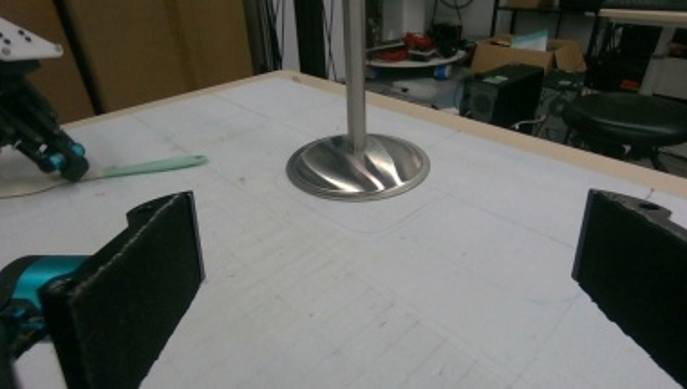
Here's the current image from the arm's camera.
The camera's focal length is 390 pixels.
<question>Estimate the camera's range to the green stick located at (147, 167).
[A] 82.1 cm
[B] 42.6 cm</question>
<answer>[B]</answer>
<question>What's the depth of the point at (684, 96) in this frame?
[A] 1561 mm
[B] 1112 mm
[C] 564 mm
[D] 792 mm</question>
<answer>[A]</answer>
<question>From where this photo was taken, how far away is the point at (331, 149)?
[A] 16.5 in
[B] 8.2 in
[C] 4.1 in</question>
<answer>[A]</answer>
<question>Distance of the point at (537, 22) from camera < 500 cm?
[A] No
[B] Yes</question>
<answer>[B]</answer>
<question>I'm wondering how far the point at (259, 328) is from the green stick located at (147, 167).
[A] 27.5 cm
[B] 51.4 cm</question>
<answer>[A]</answer>
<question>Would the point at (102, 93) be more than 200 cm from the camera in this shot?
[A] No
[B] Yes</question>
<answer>[A]</answer>
